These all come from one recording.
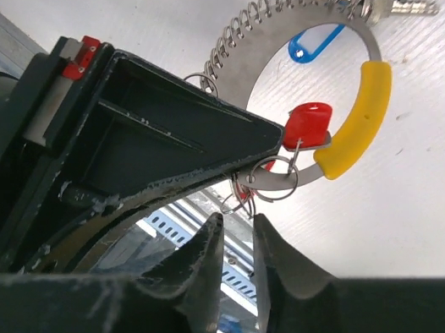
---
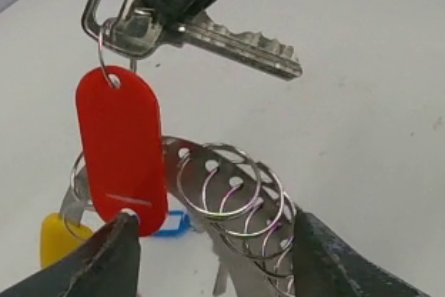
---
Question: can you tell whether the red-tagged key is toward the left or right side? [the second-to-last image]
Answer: right

